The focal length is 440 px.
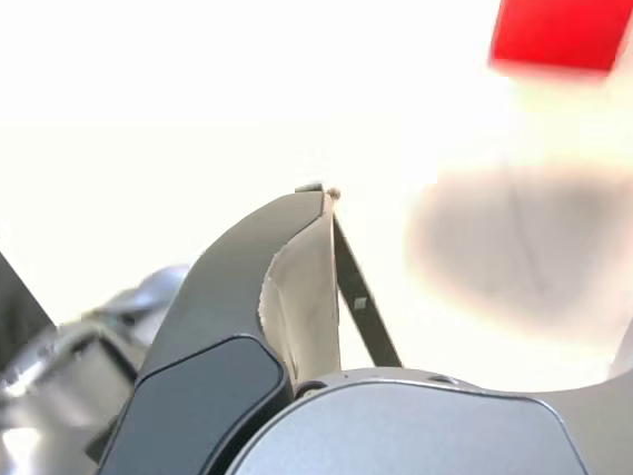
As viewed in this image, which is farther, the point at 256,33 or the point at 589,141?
the point at 256,33

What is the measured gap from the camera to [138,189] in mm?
285

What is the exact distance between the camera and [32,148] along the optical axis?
296 mm

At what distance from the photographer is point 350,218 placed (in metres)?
0.246

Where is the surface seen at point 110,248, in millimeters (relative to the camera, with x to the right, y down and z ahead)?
(-151, 8, 321)

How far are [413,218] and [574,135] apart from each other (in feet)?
0.278

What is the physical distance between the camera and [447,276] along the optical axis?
24.4 cm

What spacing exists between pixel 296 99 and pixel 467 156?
0.091 metres

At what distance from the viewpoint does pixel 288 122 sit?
231mm

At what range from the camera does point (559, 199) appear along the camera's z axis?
8.07 inches

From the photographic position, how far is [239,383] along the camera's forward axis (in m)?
0.067

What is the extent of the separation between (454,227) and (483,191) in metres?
0.025

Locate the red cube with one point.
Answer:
(570, 19)

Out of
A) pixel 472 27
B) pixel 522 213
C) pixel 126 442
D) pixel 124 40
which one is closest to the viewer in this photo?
pixel 126 442

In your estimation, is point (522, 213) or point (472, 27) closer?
point (472, 27)

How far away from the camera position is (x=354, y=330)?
0.933 feet

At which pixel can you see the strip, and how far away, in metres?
[358,297], 0.271 metres

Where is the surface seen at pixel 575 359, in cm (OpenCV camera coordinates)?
(14.8, 7.0, 24.2)

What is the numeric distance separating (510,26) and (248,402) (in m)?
0.147
